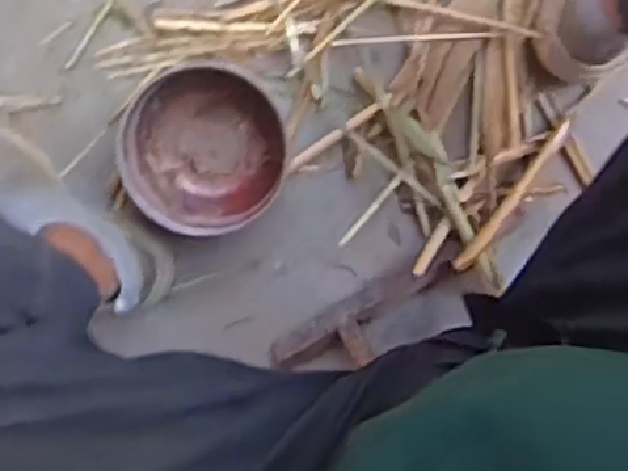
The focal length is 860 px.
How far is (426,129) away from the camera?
2.871 ft

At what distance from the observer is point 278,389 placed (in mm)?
556

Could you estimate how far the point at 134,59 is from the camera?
0.853 m

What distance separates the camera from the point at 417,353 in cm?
58.2

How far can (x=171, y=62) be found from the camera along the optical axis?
0.838 meters

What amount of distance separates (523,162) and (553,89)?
0.262 ft

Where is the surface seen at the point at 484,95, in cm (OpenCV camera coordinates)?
(16.9, -14.0, 84.8)

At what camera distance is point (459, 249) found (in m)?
0.885

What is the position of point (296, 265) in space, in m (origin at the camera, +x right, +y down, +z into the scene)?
(-0.018, 0.031, 0.921)

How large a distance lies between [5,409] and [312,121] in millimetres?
502

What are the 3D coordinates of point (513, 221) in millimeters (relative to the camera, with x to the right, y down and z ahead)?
(201, -16, 873)

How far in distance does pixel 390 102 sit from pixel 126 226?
0.292m

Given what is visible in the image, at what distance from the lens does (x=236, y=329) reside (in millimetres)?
936

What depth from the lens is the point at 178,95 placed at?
33.76 inches

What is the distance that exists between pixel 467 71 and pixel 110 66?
35.9cm

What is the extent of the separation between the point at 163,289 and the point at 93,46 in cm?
25.9

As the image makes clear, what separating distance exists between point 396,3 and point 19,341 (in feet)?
1.662

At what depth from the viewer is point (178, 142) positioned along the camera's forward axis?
0.871 metres
